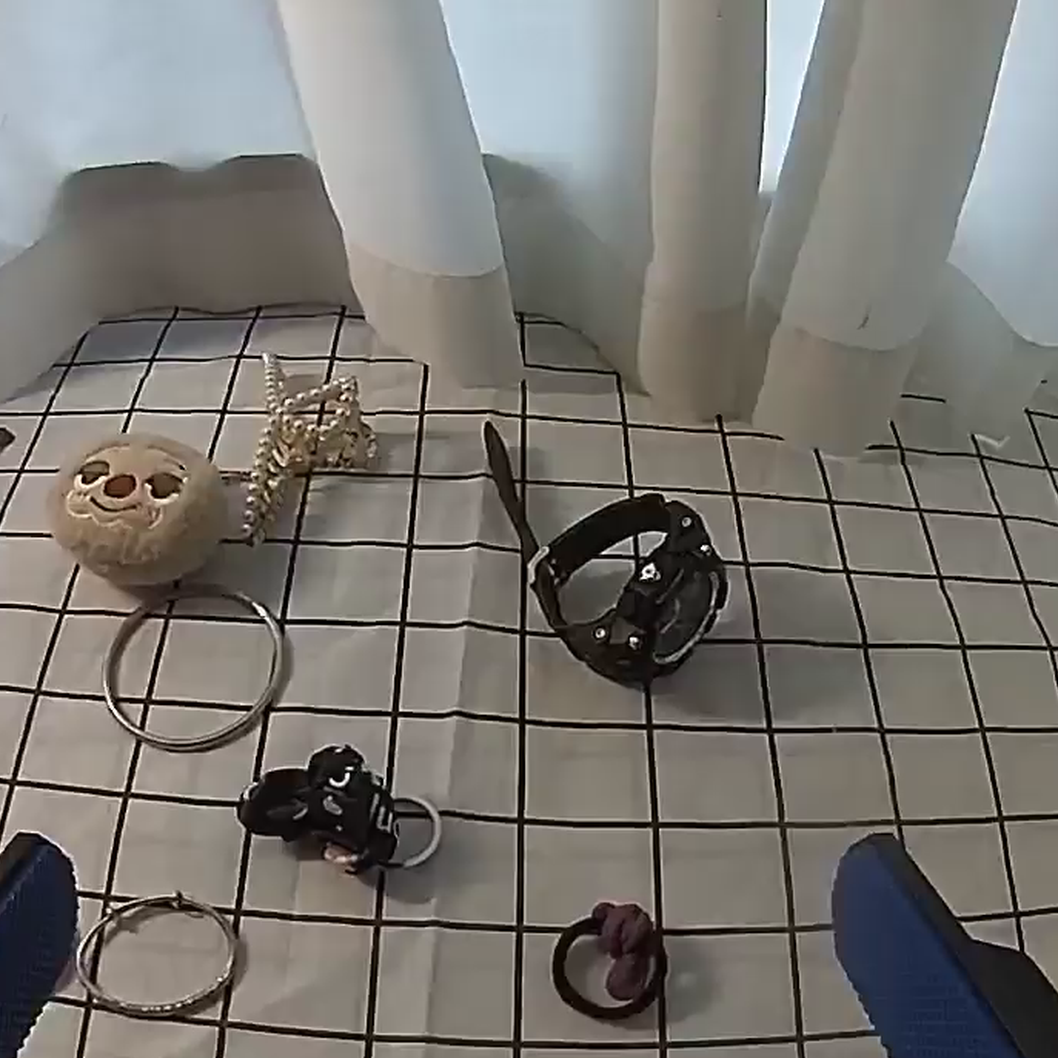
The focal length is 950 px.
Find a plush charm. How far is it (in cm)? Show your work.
Pixel: (145, 502)
Opposite edges: (85, 566), (200, 452)
Span in pixels = √((200 − 85)² + (566 − 452)²) = 162 px
Physical span ≈ 6.4 cm
Distance from the camera = focal length × physical span / span in pixels = 950 × 6.4 / 162 = 37.5 cm
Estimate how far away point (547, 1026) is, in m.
0.281
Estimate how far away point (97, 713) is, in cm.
34.4
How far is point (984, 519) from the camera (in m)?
0.408
